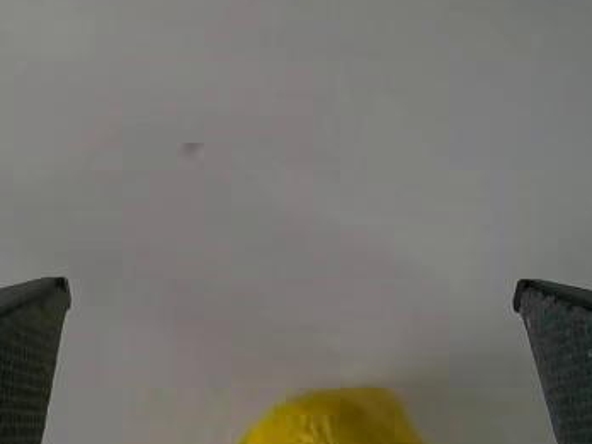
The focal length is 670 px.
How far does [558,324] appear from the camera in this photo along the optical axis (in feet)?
0.310

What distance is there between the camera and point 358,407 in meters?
0.125

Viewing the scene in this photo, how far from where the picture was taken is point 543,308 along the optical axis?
9.9cm

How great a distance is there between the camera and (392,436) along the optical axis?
120 mm

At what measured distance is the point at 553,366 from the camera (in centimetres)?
9.5
